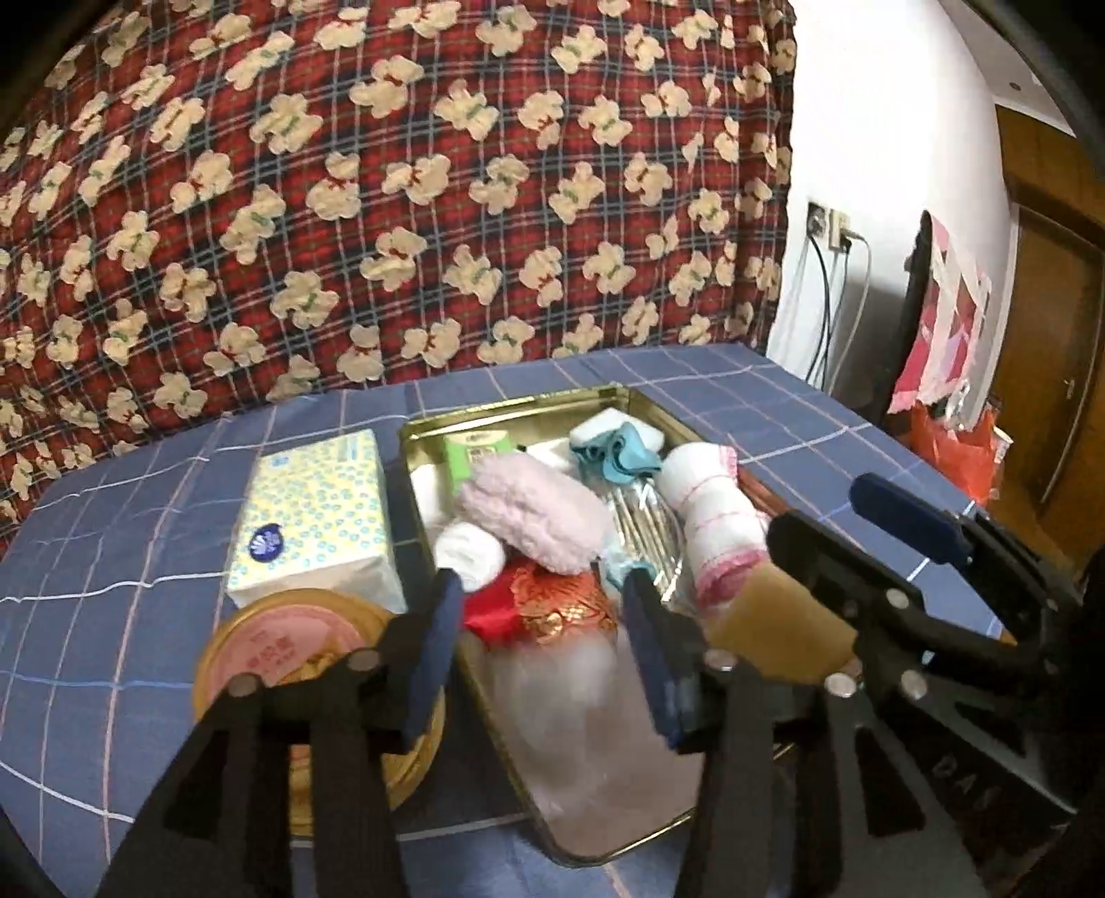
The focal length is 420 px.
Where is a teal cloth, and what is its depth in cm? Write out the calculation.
Position in the image: (615, 456)
Edge pixels: (583, 474), (645, 446)
Size in pixels = √((645 - 583)² + (474 - 446)²) = 68 px
Physical size ≈ 4.2 cm
Depth = focal length · physical size / size in pixels = 420 · 4.2 / 68 = 25.9 cm
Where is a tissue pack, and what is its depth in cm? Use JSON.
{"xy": [312, 525], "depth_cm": 19.9}
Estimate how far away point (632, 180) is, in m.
0.45
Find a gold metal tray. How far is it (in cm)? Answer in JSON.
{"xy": [623, 821], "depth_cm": 11.8}
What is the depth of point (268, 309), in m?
0.37
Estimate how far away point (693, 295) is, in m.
0.58
